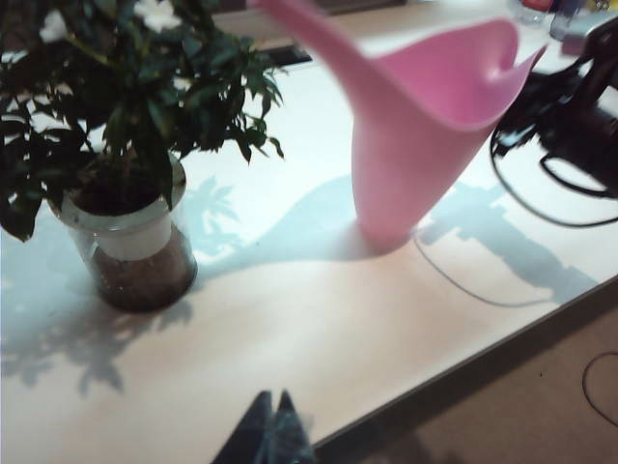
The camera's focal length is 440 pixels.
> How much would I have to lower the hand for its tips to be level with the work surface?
322 millimeters
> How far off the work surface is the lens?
420 millimeters
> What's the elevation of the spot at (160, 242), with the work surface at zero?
87 millimeters
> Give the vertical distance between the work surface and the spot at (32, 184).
229 millimeters
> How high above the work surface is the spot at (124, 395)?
0 millimeters
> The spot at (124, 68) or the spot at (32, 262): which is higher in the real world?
The spot at (124, 68)
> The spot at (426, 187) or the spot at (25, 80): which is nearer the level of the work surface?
The spot at (426, 187)
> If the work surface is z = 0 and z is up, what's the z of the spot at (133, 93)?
292 millimeters
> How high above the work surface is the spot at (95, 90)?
291 millimeters
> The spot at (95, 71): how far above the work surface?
295 millimeters
